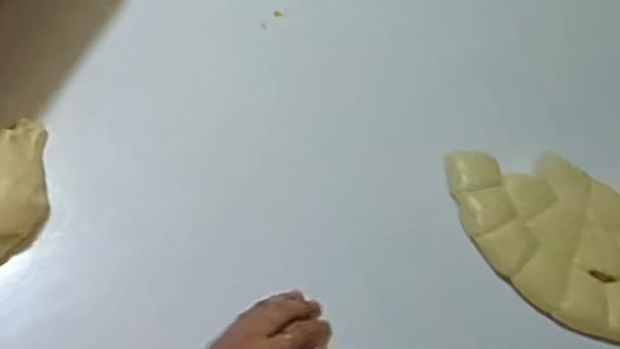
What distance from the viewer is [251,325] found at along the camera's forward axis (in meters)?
0.61

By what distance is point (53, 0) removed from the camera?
2.403 ft

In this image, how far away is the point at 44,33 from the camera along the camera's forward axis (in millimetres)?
740

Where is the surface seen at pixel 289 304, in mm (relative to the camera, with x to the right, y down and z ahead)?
(-25, 118, 627)

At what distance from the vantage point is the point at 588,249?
2.433 feet

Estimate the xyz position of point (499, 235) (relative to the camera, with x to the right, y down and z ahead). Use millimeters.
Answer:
(177, 57, 722)

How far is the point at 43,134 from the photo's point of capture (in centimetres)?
64.3

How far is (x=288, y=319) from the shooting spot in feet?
2.00

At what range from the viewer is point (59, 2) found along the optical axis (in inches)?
28.96

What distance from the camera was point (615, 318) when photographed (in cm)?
72.3

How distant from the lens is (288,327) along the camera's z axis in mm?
606

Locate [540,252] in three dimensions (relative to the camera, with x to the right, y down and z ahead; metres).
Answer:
(0.214, 0.073, 0.726)
